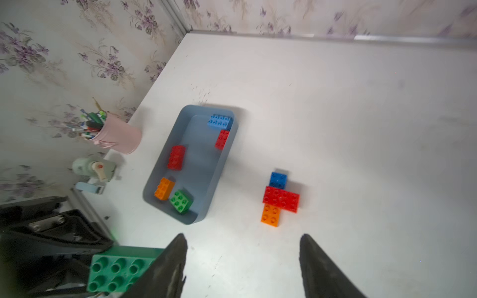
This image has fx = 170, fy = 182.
Please tell me the depth of the blue-grey tray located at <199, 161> as seen from the camera.
around 0.450 m
What is the current distance between the fingertips and the red oblong brick located at <281, 199>?
around 0.234 m
Determine the left-right offset of the orange square brick located at <271, 215> from the fingertips.
0.058 m to the right
how far do I still have to push forward to be even with the blue square plastic brick located at <278, 180>
around 0.215 m
How far away from the viewer does the orange square brick located at <271, 215> sit?
around 0.322 m
In which lateral direction, left or right, does the blue-grey tray sit relative to the gripper?
left
